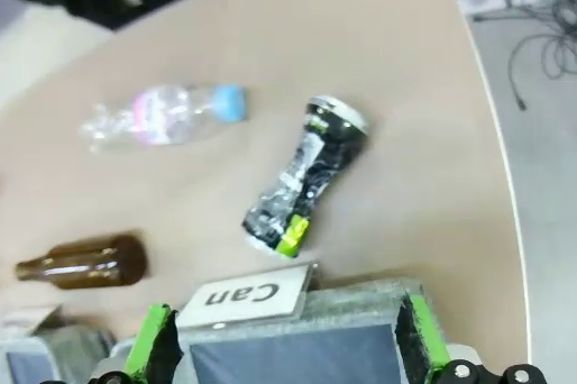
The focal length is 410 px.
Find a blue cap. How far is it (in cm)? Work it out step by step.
Pixel: (228, 96)
Edge pixels: (228, 85), (228, 121)
Size in pixels = 121 - 85 = 36 px
True size ~ 3.2 cm
Depth = focal length * true size / size in pixels = 410 * 3.2 / 36 = 36.4 cm
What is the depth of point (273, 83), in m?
0.366
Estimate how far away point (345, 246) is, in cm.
35.4
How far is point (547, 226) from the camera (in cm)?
107.5
